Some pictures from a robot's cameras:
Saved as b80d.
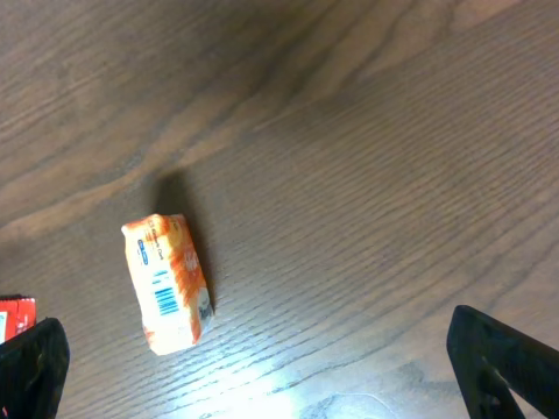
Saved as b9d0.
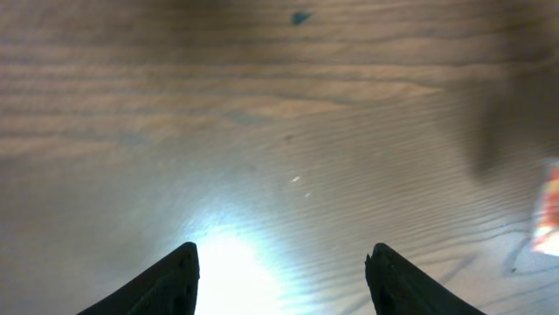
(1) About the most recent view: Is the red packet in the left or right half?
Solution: right
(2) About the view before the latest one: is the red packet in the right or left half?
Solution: left
